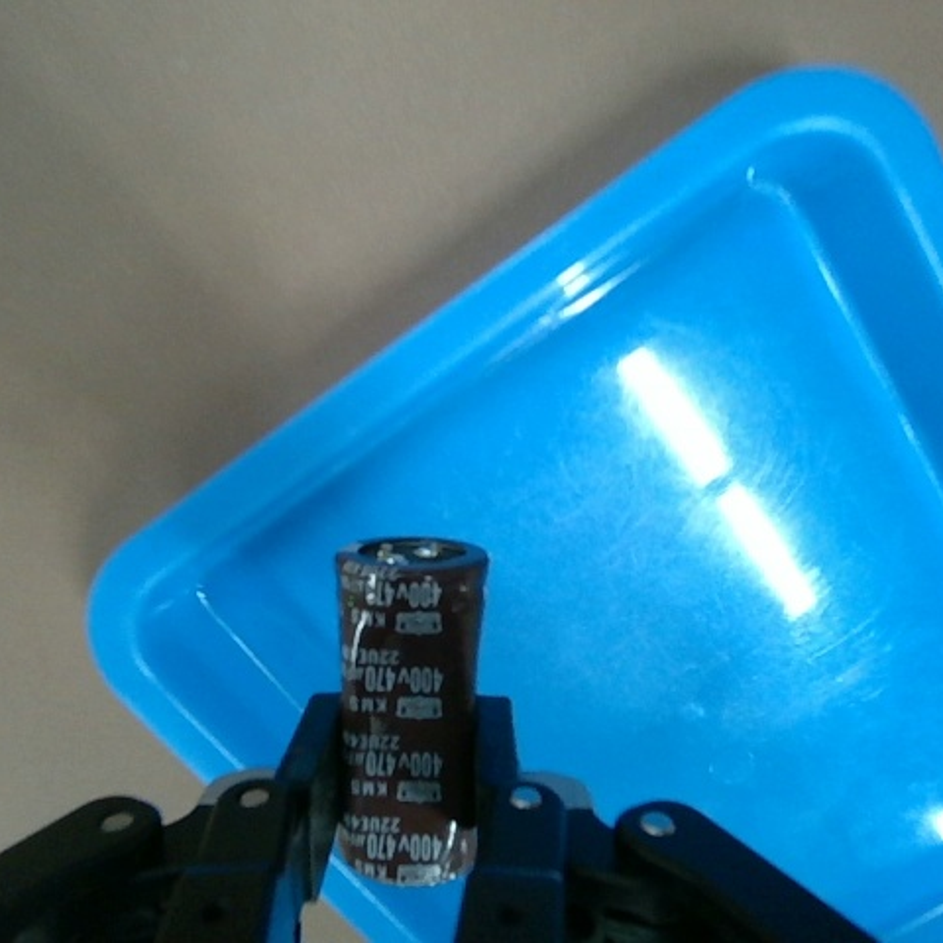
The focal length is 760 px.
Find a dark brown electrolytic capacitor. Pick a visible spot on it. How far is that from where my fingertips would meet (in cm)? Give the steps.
Where the fingertips would meet: pixel (408, 767), depth ≈ 16.4 cm
Dark brown electrolytic capacitor: pixel (413, 590), depth ≈ 13.4 cm
Forward = object depth - fingertip depth = 13.4 - 16.4 = -3.0 cm
Right of the fingertips ≈ 0.3 cm
Down from the fingertips ≈ -4.3 cm
Distance = √(forward² + right² + down²) = √((-3.0)² + 0.3² + (-4.3)²) = 5.3 cm
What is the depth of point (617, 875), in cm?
10.7
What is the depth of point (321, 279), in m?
0.216
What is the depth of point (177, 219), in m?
0.209
